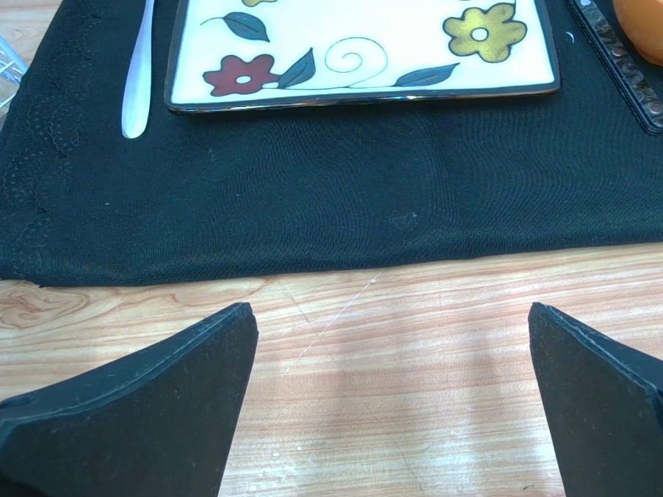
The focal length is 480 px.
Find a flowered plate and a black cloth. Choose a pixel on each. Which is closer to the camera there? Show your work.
Flowered plate: at (267, 53), depth ~ 27.3 cm
Black cloth: at (335, 188), depth ~ 23.6 cm
Compare the depths: 23.6 < 27.3
Answer: black cloth
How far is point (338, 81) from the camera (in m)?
0.261
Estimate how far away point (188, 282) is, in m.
0.228
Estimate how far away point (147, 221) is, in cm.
22.7
